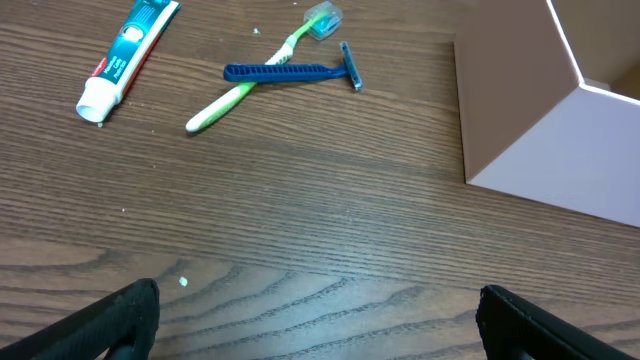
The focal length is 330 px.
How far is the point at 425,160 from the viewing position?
0.25 m

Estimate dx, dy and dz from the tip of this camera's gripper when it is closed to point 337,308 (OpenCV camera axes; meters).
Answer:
(0.010, 0.039, 0.089)

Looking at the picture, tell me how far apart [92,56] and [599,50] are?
465 millimetres

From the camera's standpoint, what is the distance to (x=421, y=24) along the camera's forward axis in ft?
1.15

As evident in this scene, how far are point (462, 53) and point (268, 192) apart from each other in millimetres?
236

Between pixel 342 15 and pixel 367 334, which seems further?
pixel 342 15

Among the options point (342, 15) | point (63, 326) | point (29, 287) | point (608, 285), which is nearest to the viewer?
point (63, 326)

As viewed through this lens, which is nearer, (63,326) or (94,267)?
(63,326)

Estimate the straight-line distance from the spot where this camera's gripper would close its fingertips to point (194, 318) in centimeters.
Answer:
10.4

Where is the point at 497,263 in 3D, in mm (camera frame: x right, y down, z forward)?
(119, 56, 219)

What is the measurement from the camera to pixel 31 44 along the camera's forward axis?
23.6 centimetres

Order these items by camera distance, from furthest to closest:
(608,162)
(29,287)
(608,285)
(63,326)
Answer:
(608,285), (608,162), (29,287), (63,326)

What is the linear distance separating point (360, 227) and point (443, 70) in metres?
0.20

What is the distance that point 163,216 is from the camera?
0.627 feet

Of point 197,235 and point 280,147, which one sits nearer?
point 197,235

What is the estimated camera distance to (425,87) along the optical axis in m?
0.30

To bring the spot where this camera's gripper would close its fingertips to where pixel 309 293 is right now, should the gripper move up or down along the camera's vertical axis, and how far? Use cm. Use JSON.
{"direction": "down", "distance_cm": 3.0}

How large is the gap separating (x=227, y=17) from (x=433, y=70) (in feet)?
0.65

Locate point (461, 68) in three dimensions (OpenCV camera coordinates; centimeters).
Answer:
(13.3, -10.7, 30.7)

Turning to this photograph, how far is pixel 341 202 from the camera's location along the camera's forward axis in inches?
8.62

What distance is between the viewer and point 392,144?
25.4 cm

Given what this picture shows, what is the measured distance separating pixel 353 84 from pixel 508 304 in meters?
0.23

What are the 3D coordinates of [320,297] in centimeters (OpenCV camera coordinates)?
(-0.1, 6.6, 18.5)

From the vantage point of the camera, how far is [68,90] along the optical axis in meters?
0.22

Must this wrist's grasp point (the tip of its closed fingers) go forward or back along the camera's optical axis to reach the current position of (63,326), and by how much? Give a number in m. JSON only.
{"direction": "back", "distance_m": 0.030}

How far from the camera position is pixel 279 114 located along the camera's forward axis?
247mm

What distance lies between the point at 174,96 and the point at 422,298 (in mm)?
219
